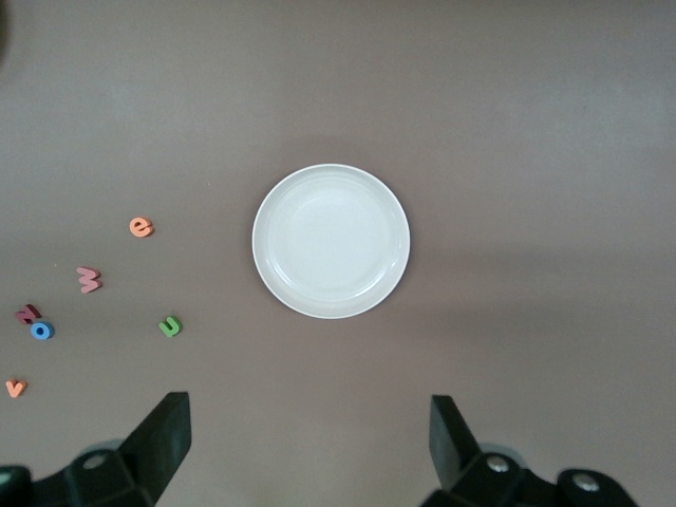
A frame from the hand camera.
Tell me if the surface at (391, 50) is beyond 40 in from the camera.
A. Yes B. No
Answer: B. No
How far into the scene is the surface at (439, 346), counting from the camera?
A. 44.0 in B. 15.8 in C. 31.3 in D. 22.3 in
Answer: D. 22.3 in
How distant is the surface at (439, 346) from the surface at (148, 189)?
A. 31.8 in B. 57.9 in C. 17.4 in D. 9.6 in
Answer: C. 17.4 in
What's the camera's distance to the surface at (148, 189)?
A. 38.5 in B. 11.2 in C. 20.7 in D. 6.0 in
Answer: C. 20.7 in
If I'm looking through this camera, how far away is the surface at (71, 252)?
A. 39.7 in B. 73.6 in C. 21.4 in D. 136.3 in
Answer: C. 21.4 in
